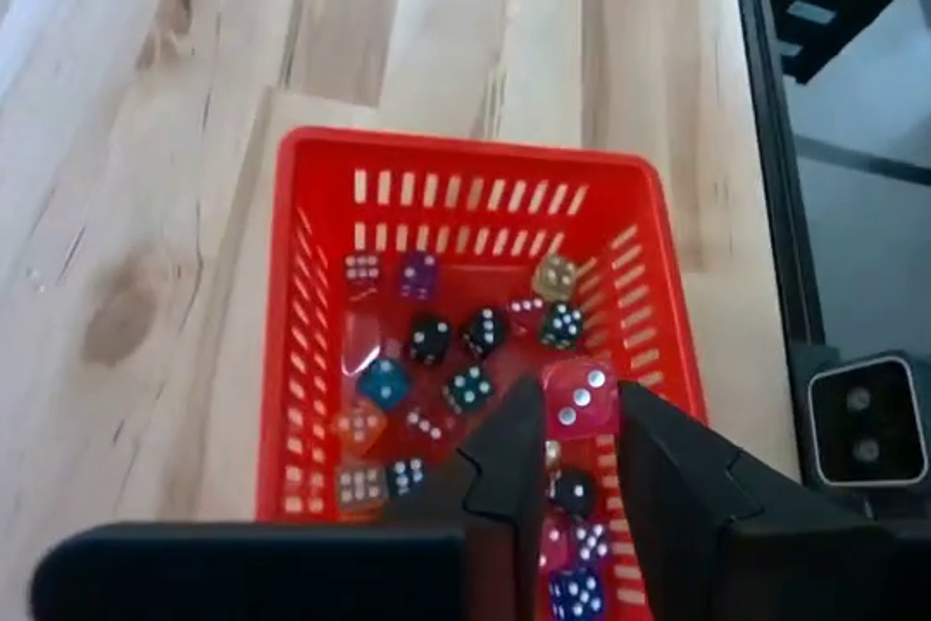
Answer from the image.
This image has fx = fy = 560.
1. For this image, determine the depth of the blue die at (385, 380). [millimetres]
178 millimetres
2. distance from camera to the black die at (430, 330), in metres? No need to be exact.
0.19 metres
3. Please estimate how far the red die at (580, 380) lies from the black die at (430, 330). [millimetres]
96 millimetres
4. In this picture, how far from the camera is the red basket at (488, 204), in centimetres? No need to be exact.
19 centimetres
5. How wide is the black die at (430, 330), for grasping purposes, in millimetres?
14 millimetres
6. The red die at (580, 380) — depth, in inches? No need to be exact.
4 inches
